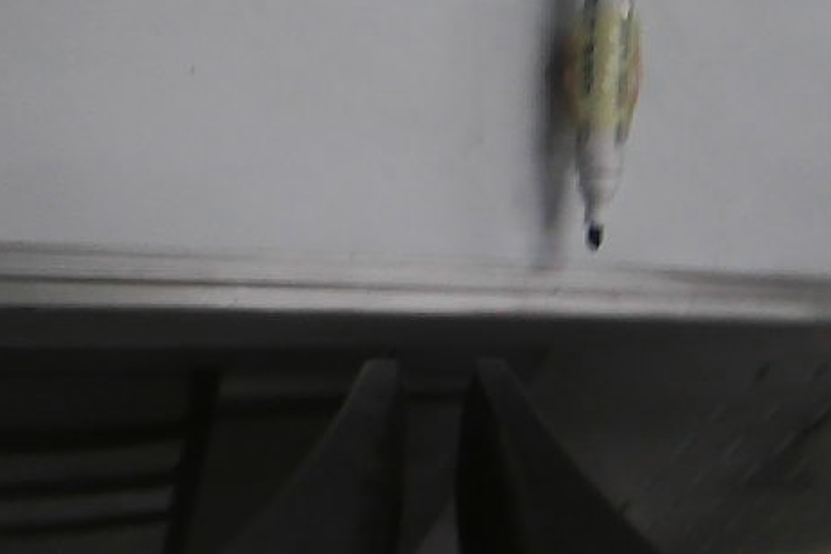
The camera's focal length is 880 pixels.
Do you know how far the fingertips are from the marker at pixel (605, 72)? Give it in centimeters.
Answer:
It measures 19.4 centimeters.
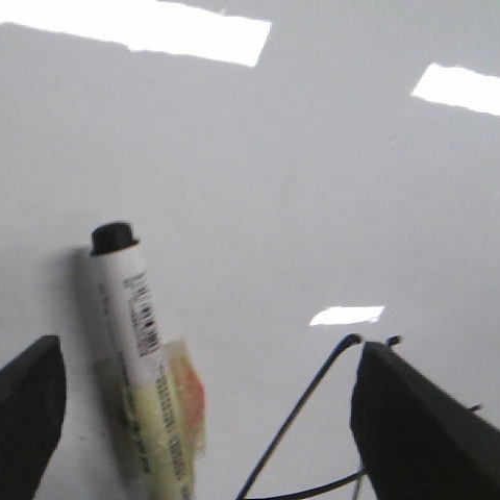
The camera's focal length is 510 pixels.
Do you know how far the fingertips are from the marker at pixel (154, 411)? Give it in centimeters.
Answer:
It measures 6.1 centimeters.
